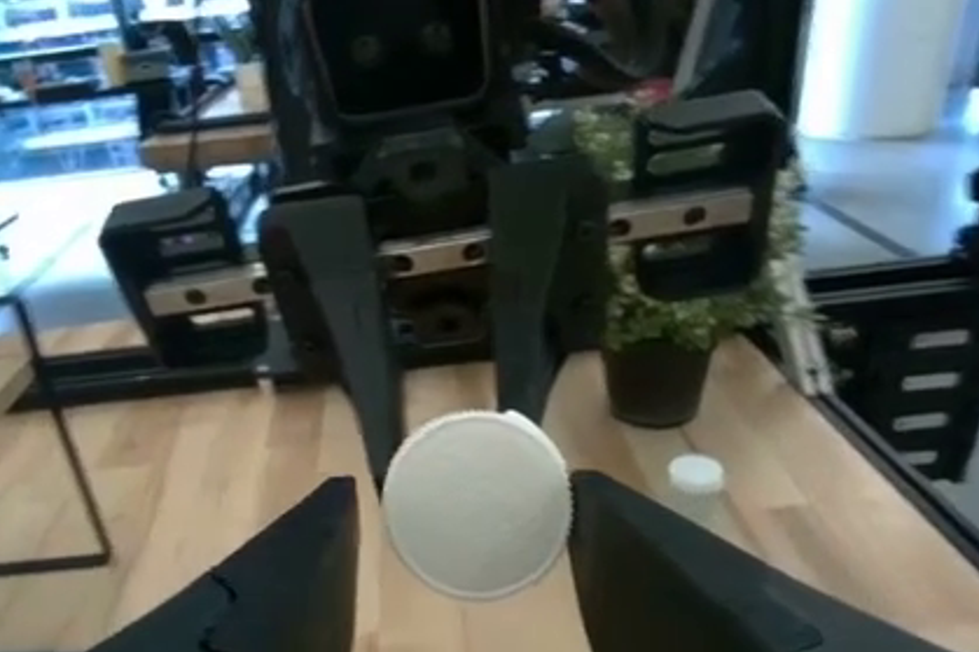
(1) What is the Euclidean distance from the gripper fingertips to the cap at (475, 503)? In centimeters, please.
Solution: 0.8 cm
